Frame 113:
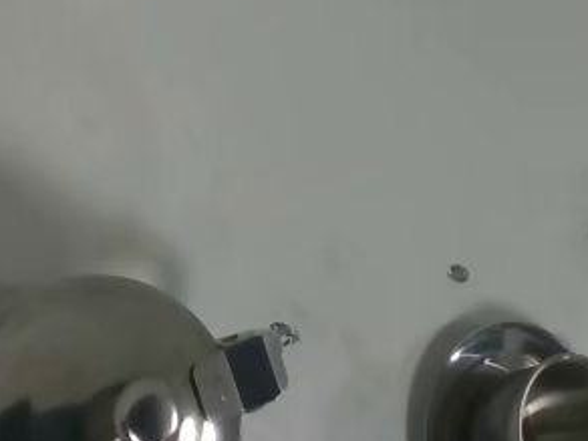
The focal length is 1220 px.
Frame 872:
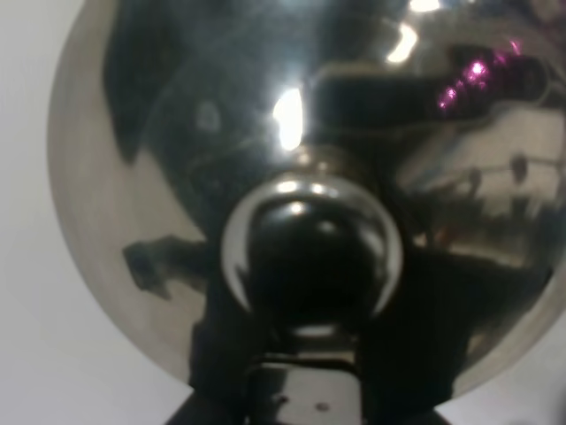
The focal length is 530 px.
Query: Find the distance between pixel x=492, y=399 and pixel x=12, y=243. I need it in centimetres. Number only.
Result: 29.8
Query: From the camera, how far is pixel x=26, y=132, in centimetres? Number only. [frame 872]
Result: 35.1
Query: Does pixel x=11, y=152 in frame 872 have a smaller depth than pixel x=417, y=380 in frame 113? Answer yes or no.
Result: Yes
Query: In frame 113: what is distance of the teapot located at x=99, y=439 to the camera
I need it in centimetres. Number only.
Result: 28.4
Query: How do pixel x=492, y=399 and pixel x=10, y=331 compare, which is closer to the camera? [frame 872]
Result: pixel x=492, y=399
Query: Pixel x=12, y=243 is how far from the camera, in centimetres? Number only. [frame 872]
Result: 35.1
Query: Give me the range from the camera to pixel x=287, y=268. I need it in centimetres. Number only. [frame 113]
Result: 43.7
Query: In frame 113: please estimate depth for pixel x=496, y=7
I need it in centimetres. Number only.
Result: 52.5
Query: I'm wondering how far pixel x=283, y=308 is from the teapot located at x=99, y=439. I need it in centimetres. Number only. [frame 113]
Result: 15.6
